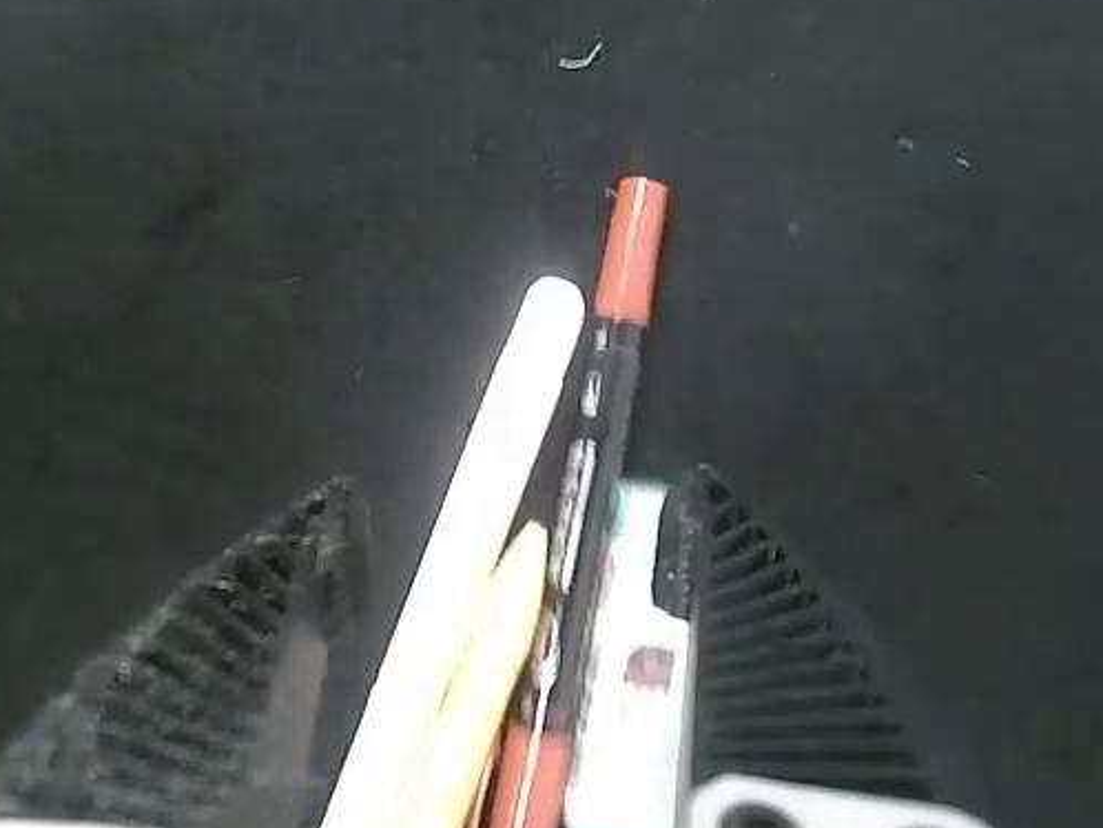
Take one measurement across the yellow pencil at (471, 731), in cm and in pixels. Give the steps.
Actual span: about 1.1 cm
Edges: (436, 717), (495, 741)
Apparent span = sqrt((495 - 436)^2 + (741 - 717)^2) = 64 px
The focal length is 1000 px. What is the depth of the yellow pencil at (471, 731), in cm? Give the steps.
Distance from the camera = focal length * actual span / apparent span = 1000 * 1.1 / 64 = 17.2 cm
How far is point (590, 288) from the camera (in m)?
0.19
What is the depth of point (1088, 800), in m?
0.20
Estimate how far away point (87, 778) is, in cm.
8.5
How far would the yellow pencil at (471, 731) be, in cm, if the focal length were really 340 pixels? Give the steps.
Distance from the camera = focal length * actual span / apparent span = 340 * 1.1 / 64 = 5.8 cm
